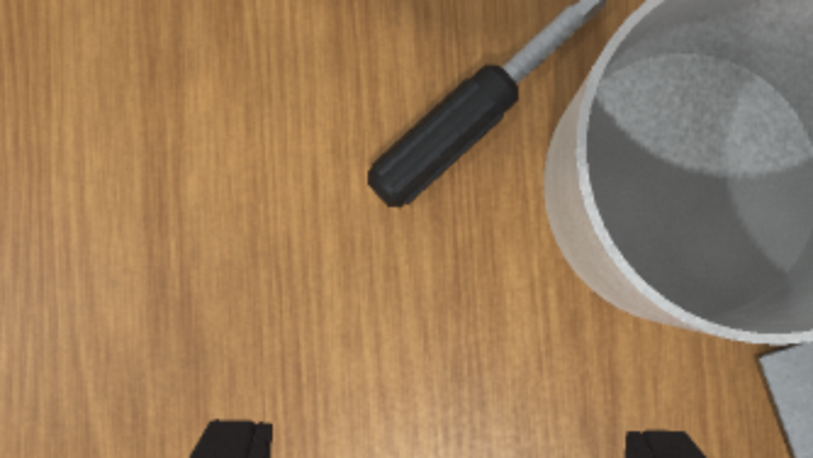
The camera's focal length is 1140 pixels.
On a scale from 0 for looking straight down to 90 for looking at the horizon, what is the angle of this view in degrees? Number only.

4

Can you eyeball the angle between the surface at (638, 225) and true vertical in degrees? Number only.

90

